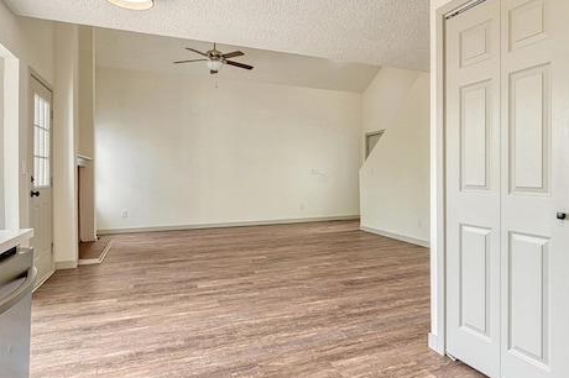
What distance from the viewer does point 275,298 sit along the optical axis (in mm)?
3340

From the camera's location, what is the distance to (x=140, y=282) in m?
4.00

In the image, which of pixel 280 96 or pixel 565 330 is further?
pixel 280 96

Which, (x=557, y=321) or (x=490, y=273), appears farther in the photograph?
(x=490, y=273)

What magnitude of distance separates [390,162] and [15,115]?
504cm

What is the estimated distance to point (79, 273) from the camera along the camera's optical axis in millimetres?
4359

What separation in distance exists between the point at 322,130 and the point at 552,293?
758 centimetres

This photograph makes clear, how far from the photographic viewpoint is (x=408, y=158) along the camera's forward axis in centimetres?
583

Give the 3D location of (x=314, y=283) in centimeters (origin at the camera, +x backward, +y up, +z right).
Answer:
(-375, -96, 32)

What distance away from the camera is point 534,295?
155cm

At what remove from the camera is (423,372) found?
1.95 metres

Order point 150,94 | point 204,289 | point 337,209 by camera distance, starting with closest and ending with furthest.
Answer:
1. point 204,289
2. point 150,94
3. point 337,209

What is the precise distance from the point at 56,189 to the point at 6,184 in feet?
3.76

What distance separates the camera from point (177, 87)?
773cm

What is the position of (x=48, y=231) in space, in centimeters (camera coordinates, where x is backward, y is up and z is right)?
(-429, -46, -248)

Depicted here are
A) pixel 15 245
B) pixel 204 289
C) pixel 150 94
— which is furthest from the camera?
pixel 150 94

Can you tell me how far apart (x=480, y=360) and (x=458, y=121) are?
4.26ft

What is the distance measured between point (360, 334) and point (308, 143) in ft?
21.4

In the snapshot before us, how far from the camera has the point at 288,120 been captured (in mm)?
8536

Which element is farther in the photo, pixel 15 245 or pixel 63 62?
pixel 63 62

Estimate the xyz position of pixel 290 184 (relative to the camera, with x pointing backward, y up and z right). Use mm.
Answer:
(-8505, 95, 166)

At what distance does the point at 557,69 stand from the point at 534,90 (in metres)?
0.13

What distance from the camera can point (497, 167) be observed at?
1.73 m
